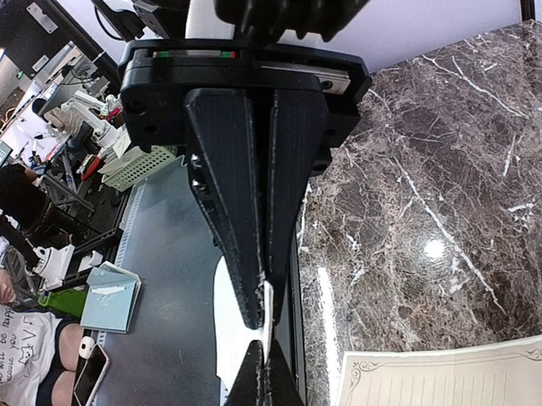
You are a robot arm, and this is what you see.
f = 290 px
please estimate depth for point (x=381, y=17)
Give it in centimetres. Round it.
The distance between the lens and point (x=381, y=17) is 49 centimetres.
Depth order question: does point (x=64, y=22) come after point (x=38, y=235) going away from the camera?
no
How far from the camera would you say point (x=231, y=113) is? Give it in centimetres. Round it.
In this image, the depth of point (x=231, y=113) is roughly 9 centimetres.
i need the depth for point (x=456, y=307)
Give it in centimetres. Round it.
Point (x=456, y=307) sits 26 centimetres from the camera.
